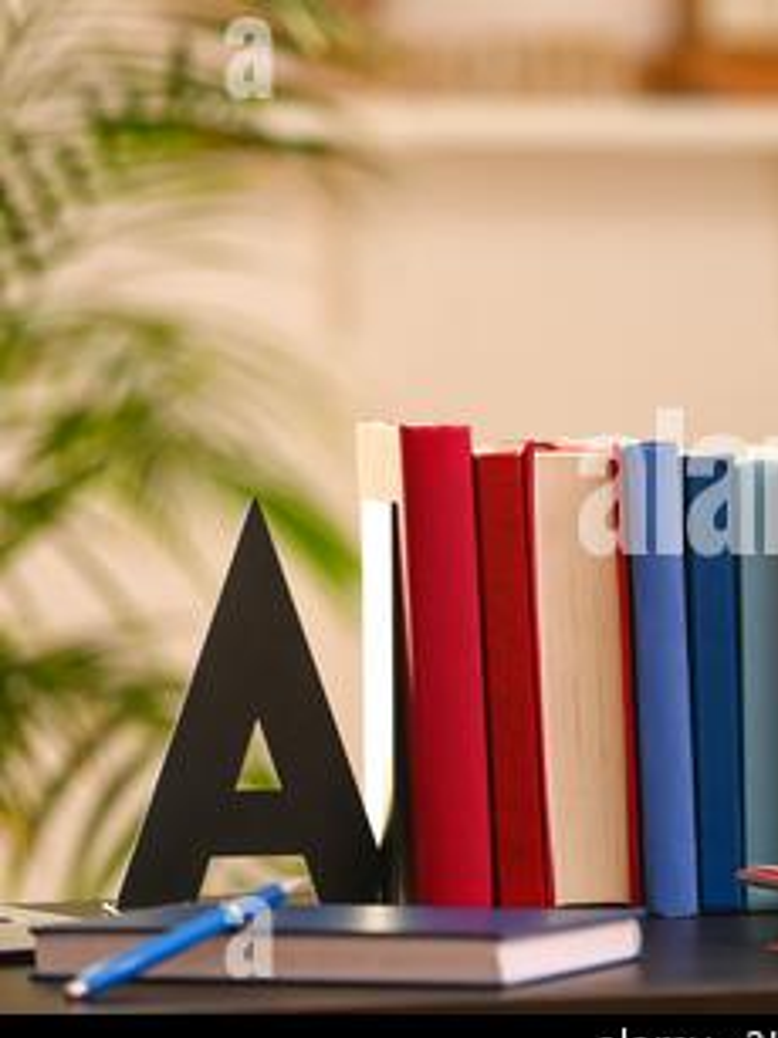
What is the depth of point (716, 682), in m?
2.339
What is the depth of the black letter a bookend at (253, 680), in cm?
232.6
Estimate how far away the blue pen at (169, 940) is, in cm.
211.6
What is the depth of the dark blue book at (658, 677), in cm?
232.4
